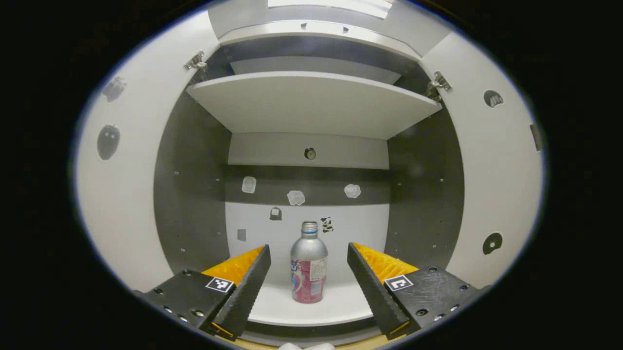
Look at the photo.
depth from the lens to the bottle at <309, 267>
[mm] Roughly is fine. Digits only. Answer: 197
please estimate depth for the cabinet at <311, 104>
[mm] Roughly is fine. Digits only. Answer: 268
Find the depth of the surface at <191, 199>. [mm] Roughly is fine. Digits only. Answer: 224
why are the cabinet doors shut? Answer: They aren't shut, the doors are swung open to the sides.
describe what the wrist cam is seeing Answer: A fisheye view into a cabinet with white and dark grey panels, its doors open and a shelf across the upper part. A silver and pink bottle stands on the bottom surface between two black and orange gripper fingers with square markers on them. Several small stickers or marks are scattered over the back panel and doors.
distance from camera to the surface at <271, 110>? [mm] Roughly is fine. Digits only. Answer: 286
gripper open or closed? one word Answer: Open
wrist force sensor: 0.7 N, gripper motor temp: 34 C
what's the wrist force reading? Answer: 0.7 N
